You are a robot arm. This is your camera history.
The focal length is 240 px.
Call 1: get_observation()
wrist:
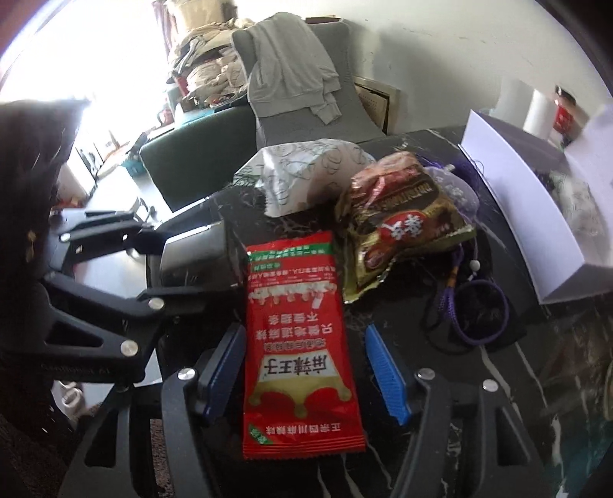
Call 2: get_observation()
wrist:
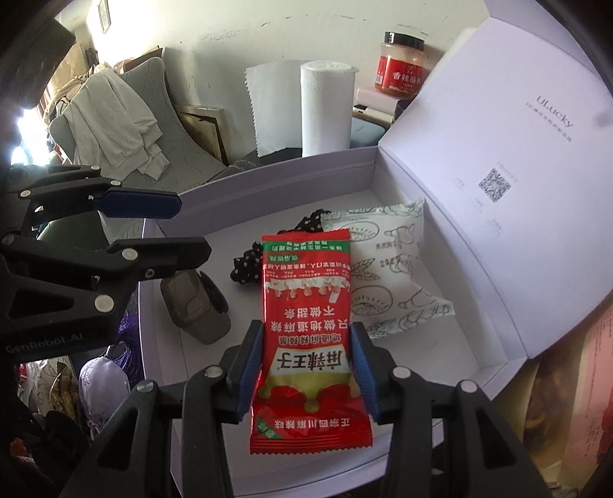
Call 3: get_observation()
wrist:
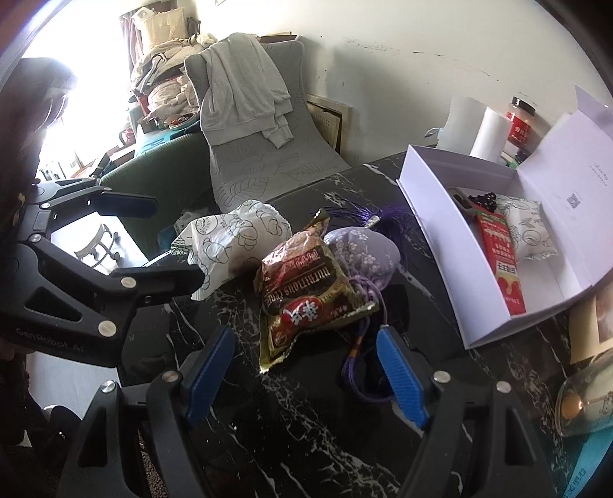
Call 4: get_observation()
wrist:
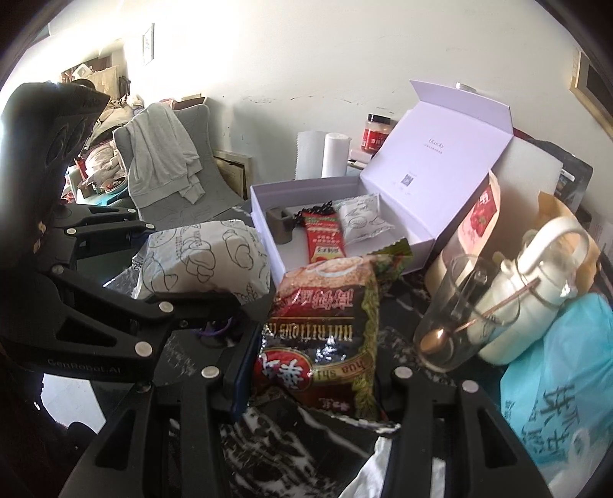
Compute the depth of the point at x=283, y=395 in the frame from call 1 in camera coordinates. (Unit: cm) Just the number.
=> 10.3
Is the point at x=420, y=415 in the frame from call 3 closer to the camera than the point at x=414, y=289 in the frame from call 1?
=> yes
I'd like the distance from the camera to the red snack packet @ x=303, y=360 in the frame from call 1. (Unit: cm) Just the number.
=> 11.2
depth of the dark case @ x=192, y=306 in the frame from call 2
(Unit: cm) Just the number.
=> 13.5
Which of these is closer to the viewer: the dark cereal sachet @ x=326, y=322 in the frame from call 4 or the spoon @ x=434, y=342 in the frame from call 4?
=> dark cereal sachet
